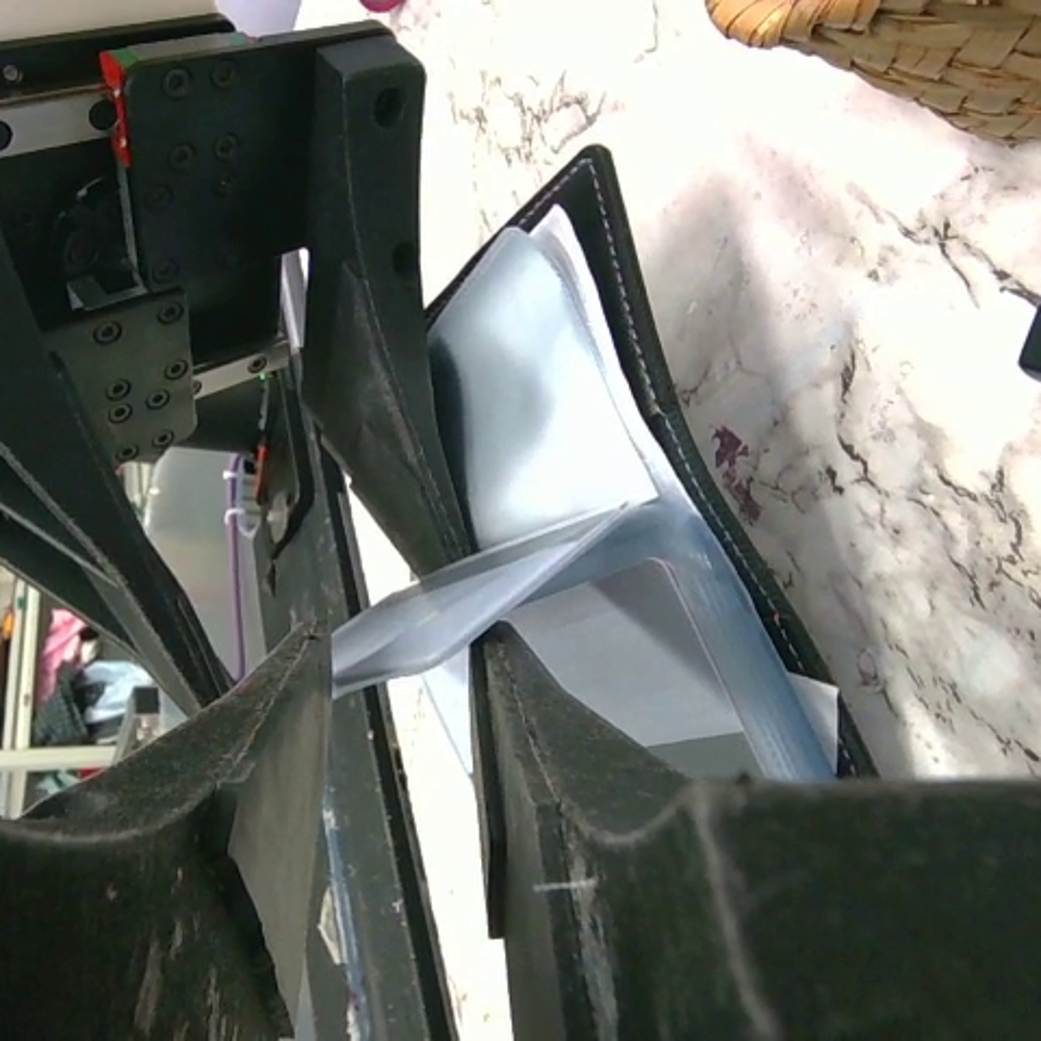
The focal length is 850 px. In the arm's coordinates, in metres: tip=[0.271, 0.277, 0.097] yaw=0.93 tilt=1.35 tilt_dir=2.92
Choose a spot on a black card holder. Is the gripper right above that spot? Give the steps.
Black card holder: at (584, 185)
Going straight down, the gripper lands at: (411, 638)
Gap right in the picture ≈ 0.024 m
Gap up in the picture ≈ 0.083 m
Picture right, in the arm's axes = (cos(yaw), sin(yaw)) = (cos(0.93), sin(0.93)) = (0.598, 0.802)
Picture up, in the arm's axes = (-sin(yaw), cos(yaw)) = (-0.802, 0.598)
Move = gap right × picture right + gap up × picture up = 0.024 × (0.598, 0.802) + 0.083 × (-0.802, 0.598) = (-0.052, 0.069) m
Goal = tip + move = (0.271, 0.277) + (-0.052, 0.069) = (0.219, 0.346) m
Distance to move = √((-0.052)² + 0.069²) = 0.086 m
Lined up (within 0.02 m)? 0.086 ≥ 0.02, so no
